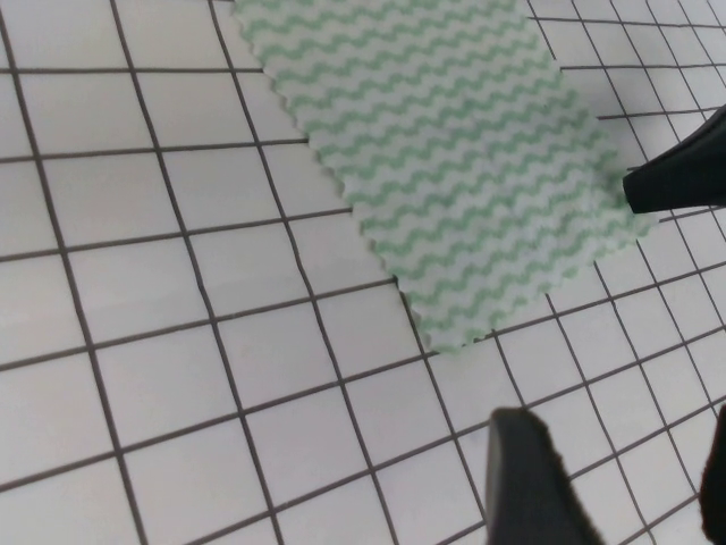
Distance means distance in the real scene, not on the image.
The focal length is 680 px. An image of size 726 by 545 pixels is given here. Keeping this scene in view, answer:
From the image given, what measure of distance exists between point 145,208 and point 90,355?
6.7 cm

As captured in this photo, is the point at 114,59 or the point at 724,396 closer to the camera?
the point at 114,59

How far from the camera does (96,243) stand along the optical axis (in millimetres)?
271

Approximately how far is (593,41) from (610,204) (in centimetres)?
13.6

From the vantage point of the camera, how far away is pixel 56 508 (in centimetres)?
23.2

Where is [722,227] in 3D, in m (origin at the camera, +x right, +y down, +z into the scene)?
(0.254, -0.039, 0.484)

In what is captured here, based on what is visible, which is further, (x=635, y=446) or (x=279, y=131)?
(x=635, y=446)

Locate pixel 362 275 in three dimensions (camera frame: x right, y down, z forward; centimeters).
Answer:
(0.2, -0.4, 32.5)

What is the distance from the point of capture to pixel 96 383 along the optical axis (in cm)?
25.2

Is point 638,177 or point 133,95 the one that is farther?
point 638,177

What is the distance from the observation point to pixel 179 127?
0.308m

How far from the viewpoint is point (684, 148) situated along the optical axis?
0.397 meters

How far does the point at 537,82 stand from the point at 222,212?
24.4 cm

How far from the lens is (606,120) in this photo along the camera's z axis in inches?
18.31

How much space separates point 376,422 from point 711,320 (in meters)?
0.261

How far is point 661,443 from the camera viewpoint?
380mm

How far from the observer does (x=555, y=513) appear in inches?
3.02

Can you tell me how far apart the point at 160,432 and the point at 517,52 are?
32.8 centimetres

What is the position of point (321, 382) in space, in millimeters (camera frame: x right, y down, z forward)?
(-16, 43, 295)

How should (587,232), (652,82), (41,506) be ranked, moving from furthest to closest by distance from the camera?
(652,82) → (587,232) → (41,506)

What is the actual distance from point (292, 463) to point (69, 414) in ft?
0.282

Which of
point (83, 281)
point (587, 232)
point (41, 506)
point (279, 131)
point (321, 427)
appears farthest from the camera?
point (587, 232)

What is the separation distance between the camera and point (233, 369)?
0.279 m
